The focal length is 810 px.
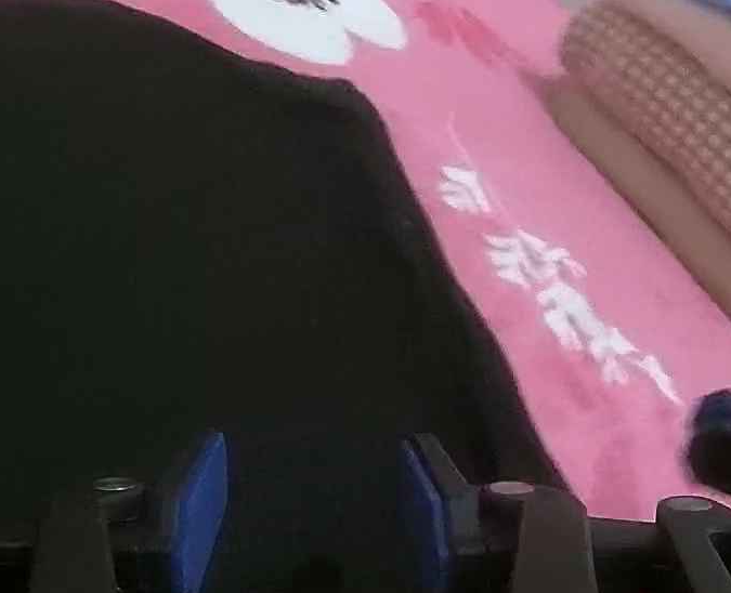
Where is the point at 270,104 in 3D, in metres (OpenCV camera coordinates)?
(-0.037, -0.075, 0.310)

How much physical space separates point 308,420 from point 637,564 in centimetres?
13.6

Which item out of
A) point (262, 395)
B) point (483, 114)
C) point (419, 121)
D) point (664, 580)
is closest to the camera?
point (664, 580)

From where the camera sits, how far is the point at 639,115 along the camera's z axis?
0.572 metres

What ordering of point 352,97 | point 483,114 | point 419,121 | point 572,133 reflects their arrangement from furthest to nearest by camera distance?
1. point 572,133
2. point 483,114
3. point 419,121
4. point 352,97

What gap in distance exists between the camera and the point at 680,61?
0.543 meters

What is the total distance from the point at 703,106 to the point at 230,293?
1.417ft

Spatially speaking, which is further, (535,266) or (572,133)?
(572,133)

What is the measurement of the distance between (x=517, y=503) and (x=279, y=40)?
0.365 m

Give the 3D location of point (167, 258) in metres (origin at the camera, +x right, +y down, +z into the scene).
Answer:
(-0.057, -0.011, 0.231)

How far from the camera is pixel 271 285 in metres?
0.248

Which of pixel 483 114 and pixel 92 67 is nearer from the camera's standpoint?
pixel 92 67

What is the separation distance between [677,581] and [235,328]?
0.164 meters

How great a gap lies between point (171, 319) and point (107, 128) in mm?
77

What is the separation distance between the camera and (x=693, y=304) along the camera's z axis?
50.0 centimetres

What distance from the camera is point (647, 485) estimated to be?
0.305m

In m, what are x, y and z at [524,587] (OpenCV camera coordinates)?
(0.016, 0.030, 0.079)

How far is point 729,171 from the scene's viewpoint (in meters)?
0.527

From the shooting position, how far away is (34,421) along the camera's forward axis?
6.76 inches

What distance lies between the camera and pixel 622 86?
0.579 metres

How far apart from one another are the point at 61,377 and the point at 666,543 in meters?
0.144

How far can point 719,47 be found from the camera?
0.513 m

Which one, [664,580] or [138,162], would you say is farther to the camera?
[138,162]
